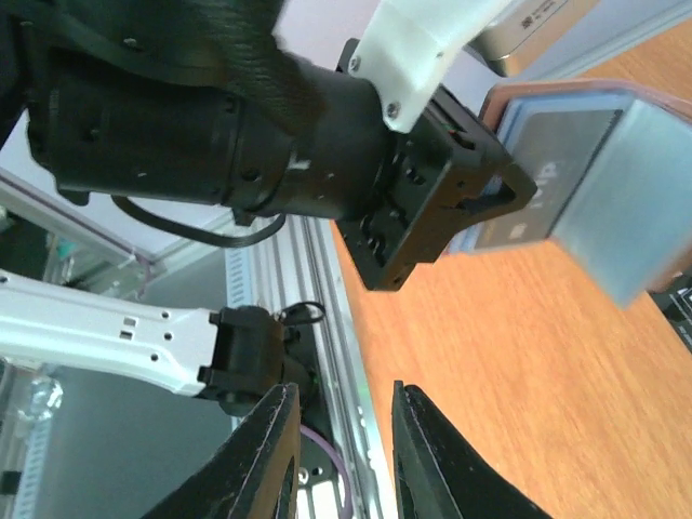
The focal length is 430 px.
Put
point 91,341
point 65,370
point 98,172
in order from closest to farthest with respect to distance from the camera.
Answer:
point 98,172 < point 91,341 < point 65,370

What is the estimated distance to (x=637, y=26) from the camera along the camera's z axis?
0.51m

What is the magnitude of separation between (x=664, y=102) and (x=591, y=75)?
35.8 cm

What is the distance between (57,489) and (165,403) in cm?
19.7

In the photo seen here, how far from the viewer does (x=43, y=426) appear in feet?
2.10

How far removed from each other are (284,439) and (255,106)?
9.1cm

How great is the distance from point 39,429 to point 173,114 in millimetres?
733

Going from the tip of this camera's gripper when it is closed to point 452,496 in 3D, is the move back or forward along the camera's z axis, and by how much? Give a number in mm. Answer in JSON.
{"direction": "back", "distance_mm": 41}

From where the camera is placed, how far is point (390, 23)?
0.15 meters

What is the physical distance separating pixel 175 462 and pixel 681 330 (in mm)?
530

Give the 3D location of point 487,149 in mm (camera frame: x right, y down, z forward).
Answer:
(48, -36, 142)

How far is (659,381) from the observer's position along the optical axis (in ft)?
1.08

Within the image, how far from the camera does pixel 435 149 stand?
0.442 ft

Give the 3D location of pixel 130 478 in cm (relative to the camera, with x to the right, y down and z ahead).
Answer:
(-26.2, 27.4, 51.8)

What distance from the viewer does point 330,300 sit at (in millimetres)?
512

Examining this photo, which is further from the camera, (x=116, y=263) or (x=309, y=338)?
(x=116, y=263)

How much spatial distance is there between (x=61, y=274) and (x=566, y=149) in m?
0.90

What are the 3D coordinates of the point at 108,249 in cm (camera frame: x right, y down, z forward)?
(-36.2, -1.1, 65.2)

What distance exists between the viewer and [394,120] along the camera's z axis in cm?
14.5

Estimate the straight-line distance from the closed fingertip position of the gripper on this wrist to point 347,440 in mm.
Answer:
360

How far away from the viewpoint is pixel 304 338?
19.58 inches

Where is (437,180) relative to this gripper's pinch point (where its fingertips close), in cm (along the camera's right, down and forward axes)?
(2.9, -5.8, 3.8)

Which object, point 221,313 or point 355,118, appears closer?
point 355,118

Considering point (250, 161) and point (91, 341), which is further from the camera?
point (91, 341)

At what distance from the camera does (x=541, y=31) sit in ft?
0.44

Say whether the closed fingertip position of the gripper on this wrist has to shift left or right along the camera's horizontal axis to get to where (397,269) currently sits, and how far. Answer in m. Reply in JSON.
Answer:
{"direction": "right", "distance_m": 0.019}

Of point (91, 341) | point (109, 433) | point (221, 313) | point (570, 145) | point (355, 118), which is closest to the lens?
point (355, 118)
